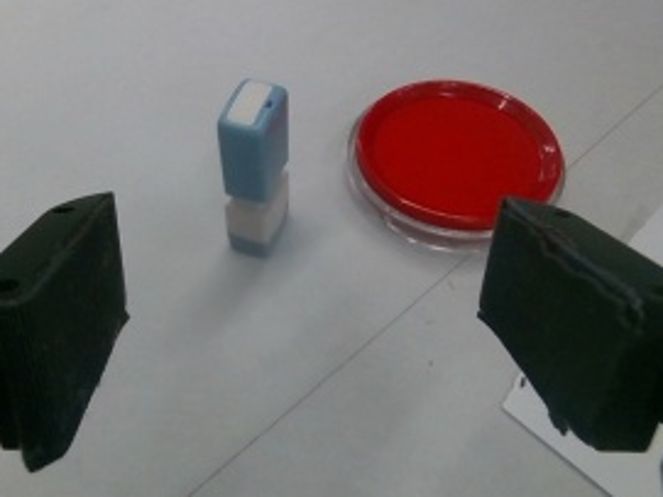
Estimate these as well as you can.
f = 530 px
Does the round red dish at (x=453, y=148) span less than 3.5 centimetres in width? True or false?
false
When the round red dish at (x=453, y=148) is moved to the small light-blue stamp-like block at (x=253, y=121), does it go right or left in the photo?
left
